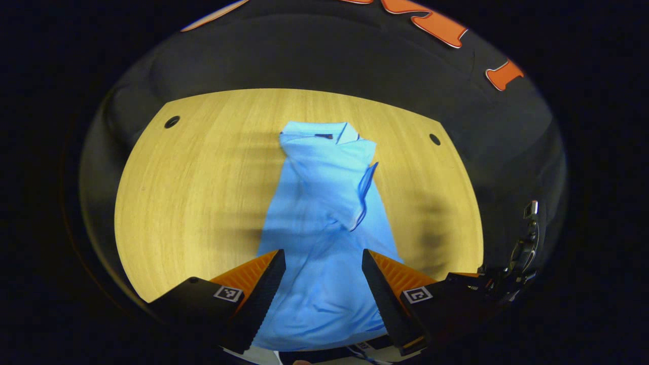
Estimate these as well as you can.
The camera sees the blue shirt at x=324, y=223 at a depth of 25.7 centimetres.
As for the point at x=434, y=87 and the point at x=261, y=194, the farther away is the point at x=434, y=87.
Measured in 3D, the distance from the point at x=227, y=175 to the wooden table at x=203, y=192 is 6.4 centimetres.
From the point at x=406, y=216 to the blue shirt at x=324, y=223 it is 16.7 centimetres.
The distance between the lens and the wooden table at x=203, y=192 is 24.3 centimetres.
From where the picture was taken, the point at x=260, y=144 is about 30.7 centimetres away.
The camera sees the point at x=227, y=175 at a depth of 26.7 centimetres.
